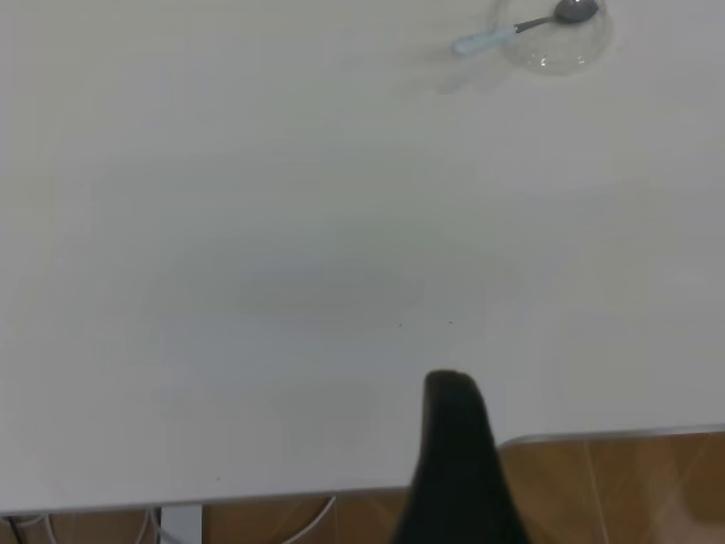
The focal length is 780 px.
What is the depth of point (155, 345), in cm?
48.6
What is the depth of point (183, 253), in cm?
51.2
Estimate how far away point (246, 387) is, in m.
0.47
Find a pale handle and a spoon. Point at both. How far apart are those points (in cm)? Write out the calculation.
Pale handle: at (485, 40), depth ≈ 57.9 cm
Spoon: at (576, 8), depth ≈ 59.0 cm
Difference in the image plane ≈ 7.4 cm
Depth difference = 59.0 - 57.9 = 1.1 cm
Straight-line distance = sqrt(difference in the image plane^2 + depth difference^2) = sqrt(7.4^2 + 1.1^2) = 7.5 cm
